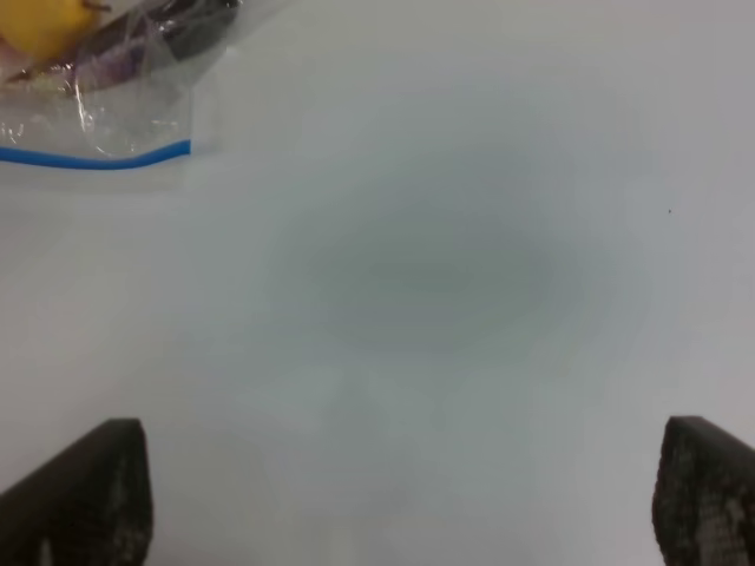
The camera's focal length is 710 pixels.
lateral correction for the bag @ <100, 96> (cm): left by 18.8
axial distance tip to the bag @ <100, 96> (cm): 39.7
